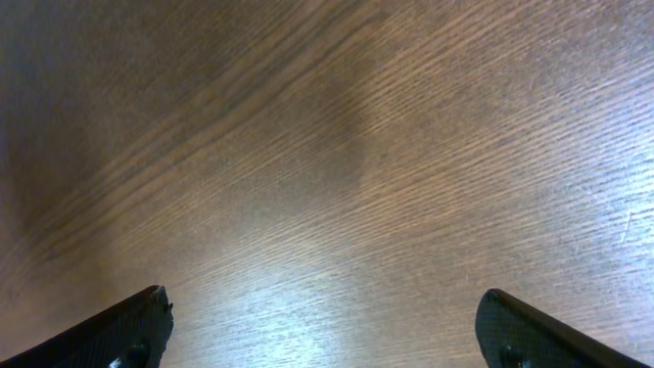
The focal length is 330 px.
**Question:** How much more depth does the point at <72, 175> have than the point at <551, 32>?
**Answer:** Roughly 5.2 in.

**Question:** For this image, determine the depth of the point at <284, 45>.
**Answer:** Roughly 6.5 in.

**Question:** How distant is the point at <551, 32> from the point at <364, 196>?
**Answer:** Roughly 4.2 in.

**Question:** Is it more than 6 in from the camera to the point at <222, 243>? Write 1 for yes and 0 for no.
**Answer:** 1

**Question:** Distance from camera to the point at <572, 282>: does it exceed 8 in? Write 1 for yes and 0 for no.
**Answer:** 0

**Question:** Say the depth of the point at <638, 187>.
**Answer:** Roughly 5.3 in.

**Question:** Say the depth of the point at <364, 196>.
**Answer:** Roughly 7.0 in.

